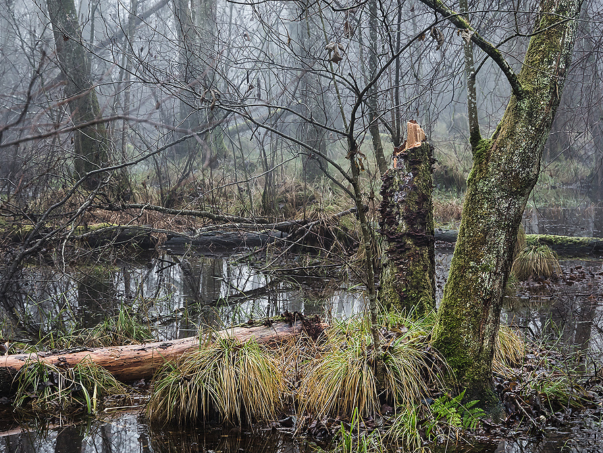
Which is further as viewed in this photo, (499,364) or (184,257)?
(184,257)

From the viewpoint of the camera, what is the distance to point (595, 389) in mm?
4486

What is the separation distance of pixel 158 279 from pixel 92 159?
154 inches

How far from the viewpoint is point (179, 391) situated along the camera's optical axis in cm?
441

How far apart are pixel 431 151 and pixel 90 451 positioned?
3938mm

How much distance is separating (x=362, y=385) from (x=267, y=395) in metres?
0.79

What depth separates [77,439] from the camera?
4174mm

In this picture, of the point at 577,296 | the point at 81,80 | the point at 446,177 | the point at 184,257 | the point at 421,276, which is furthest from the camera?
the point at 446,177

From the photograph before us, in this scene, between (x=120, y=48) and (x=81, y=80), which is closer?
(x=120, y=48)

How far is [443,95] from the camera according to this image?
82.8 ft

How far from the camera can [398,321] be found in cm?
492

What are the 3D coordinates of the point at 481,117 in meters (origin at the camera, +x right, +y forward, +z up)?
(10.25, 32.64, 6.19)

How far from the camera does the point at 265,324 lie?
17.7 ft

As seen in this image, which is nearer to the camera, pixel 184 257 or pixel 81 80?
pixel 184 257

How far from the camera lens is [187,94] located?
20.8 ft

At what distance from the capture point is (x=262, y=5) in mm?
14105

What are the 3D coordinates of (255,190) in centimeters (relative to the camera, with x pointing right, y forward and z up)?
(-95, 1208, 75)

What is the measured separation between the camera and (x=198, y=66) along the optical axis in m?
10.4

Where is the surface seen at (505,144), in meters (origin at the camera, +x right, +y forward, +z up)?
(1.41, 3.95, 0.57)

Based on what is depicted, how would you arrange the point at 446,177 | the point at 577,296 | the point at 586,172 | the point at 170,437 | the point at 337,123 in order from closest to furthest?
1. the point at 170,437
2. the point at 577,296
3. the point at 446,177
4. the point at 586,172
5. the point at 337,123

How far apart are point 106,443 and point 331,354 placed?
1.78m

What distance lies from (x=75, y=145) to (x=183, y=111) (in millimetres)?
8290

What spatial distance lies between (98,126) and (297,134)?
4.73 meters
